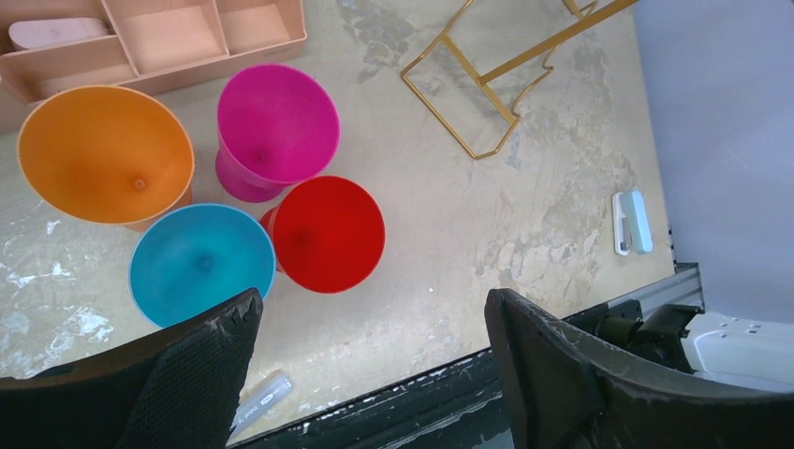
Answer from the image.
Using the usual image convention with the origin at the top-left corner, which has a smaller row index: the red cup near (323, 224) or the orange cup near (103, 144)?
the orange cup
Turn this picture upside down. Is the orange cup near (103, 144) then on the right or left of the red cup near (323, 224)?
right
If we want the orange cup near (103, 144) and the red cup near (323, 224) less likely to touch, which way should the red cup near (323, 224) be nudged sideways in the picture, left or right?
right
